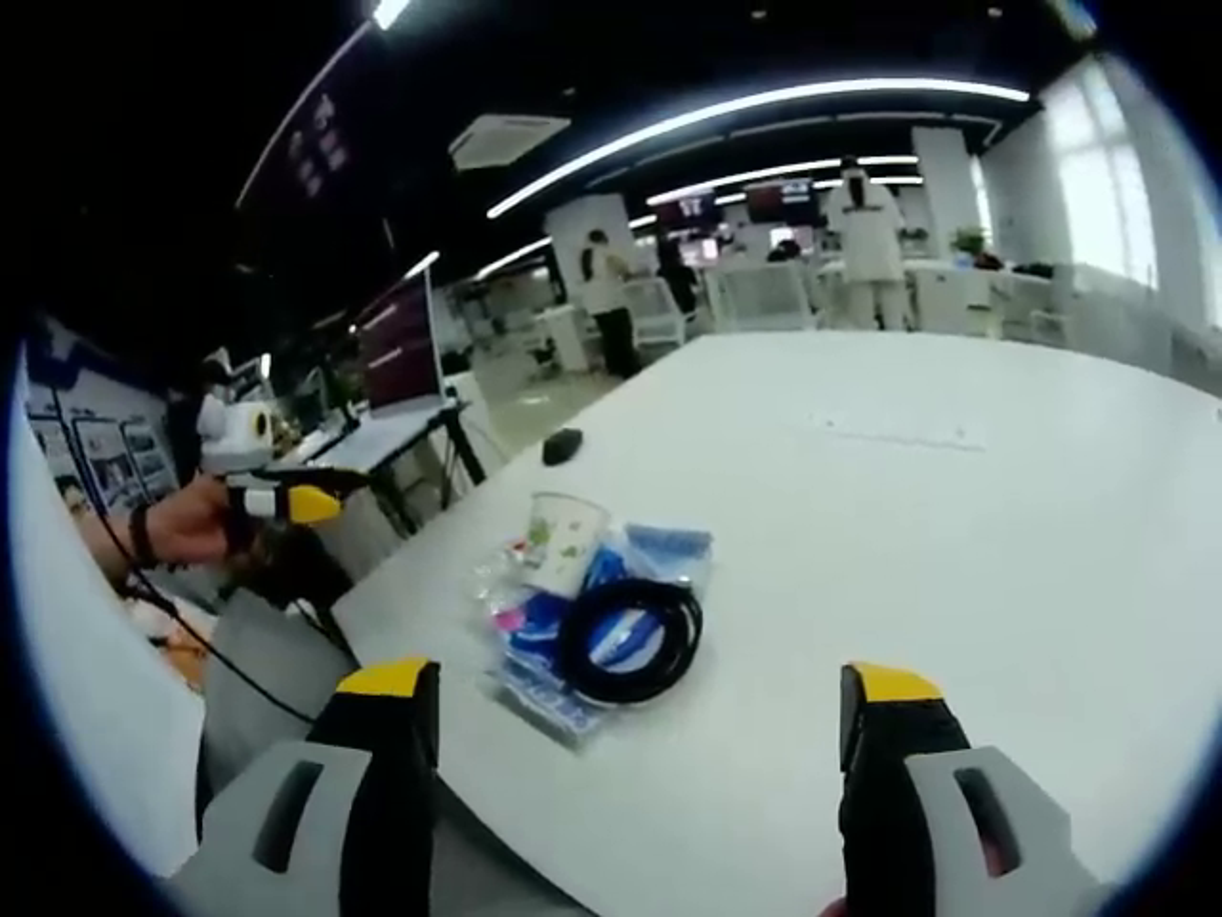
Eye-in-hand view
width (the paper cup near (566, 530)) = 61 millimeters
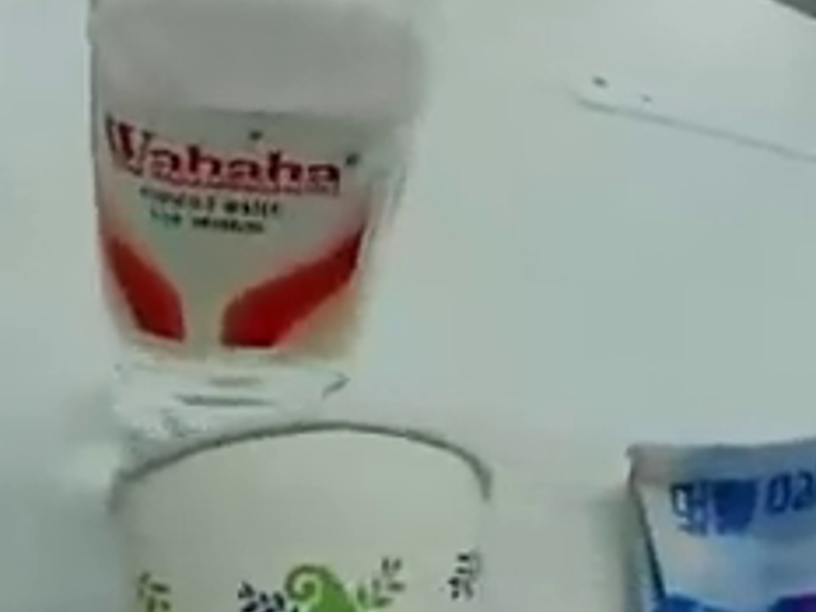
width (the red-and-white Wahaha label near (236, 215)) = 45 millimeters
